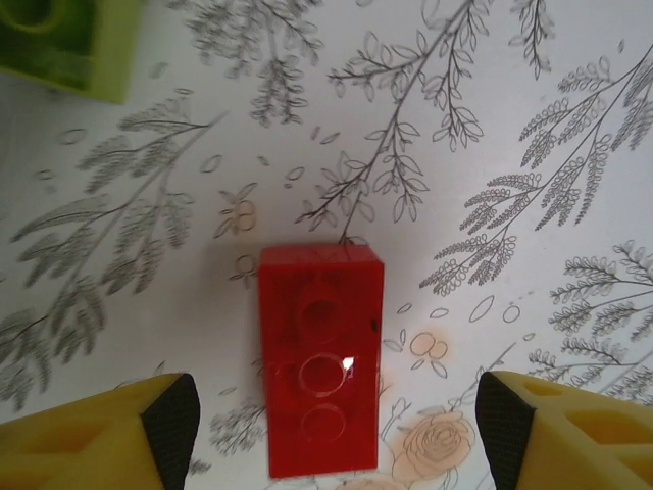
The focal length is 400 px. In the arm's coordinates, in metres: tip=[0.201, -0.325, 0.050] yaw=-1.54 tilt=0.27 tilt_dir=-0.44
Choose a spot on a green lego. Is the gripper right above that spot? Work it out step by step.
Green lego: at (66, 45)
Spot straight below the gripper: (331, 364)
Error right in the image ≈ -0.054 m
Error up in the image ≈ 0.079 m
Image right, in the arm's axes = (cos(yaw), sin(yaw)) = (cos(-1.54), sin(-1.54)) = (0.031, -1.000)
Image up, in the arm's axes = (-sin(yaw), cos(yaw)) = (1.000, 0.031)
Move = error right × image right + error up × image up = -0.054 × (0.031, -1.000) + 0.079 × (1.000, 0.031) = (0.077, 0.056) m
Target = tip + move = (0.201, -0.325) + (0.077, 0.056) = (0.278, -0.269) m
Distance to move = √(0.077² + 0.056²) = 0.095 m
Lined up (within 0.02 m)? 0.095 ≥ 0.02, so no
